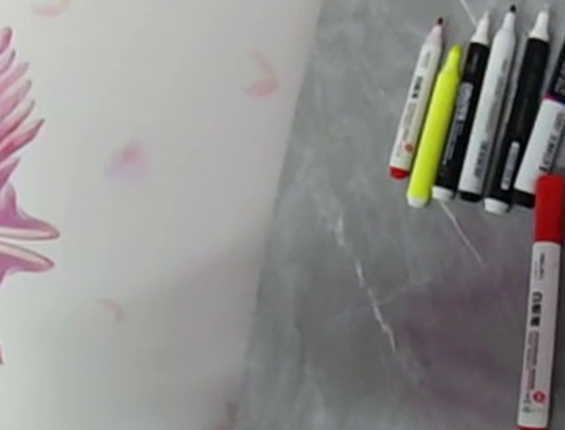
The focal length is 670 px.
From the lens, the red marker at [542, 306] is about 33 cm away.
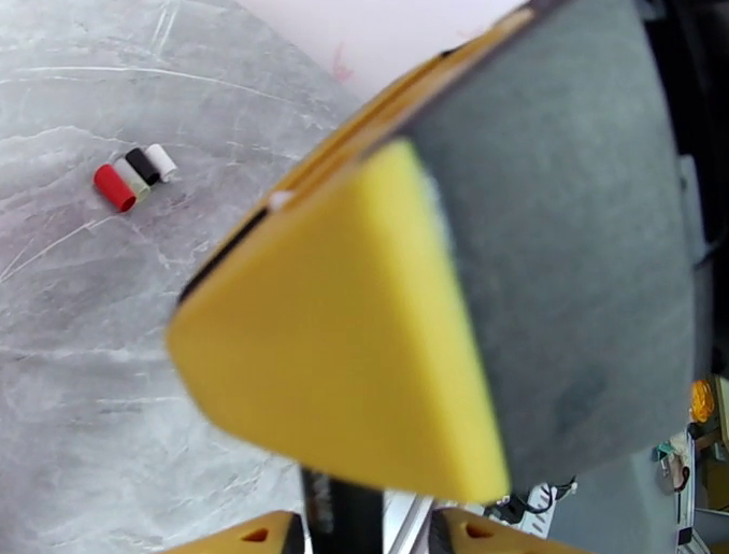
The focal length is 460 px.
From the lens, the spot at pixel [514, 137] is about 3 cm away.
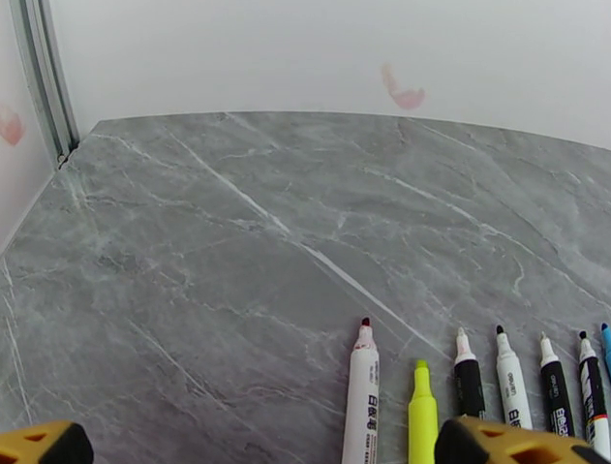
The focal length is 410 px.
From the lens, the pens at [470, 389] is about 19 cm away.
